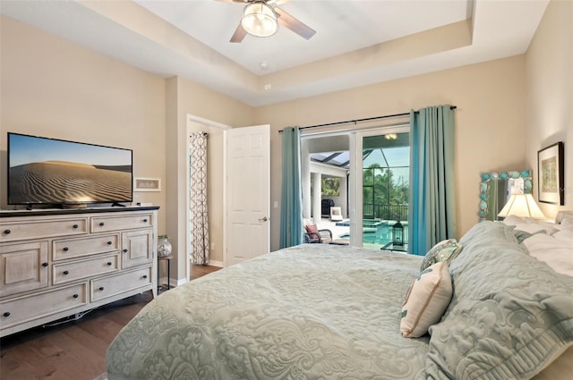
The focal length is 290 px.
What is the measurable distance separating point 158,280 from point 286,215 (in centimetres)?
205

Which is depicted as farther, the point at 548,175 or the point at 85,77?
the point at 85,77

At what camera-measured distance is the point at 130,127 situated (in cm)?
351

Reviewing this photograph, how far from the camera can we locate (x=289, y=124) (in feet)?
15.6

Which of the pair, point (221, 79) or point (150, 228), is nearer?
point (150, 228)

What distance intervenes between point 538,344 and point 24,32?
13.3 ft

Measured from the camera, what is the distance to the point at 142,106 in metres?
3.64

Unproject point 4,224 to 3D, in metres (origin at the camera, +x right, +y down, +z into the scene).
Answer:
(-2.11, 0.26, 2.14)

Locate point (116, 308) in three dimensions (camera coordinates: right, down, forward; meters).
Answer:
(-1.81, 1.26, 3.05)

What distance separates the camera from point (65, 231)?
2.49 meters

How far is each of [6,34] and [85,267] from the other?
2.19 meters

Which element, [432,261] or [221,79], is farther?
[221,79]

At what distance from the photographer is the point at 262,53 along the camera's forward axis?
3.72 meters

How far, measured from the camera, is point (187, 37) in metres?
3.29

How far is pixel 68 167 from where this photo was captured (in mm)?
2730

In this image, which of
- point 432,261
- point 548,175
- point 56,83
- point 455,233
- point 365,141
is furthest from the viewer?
point 365,141

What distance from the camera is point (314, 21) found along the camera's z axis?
121 inches

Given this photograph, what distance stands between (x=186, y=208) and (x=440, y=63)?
3.69 meters

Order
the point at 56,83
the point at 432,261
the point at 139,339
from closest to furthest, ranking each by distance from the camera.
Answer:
the point at 139,339, the point at 432,261, the point at 56,83

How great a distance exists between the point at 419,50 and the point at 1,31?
4.09 metres

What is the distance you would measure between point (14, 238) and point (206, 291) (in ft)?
5.99

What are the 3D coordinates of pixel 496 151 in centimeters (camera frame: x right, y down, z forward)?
(246, -45, 335)

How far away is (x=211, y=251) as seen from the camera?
5152 mm
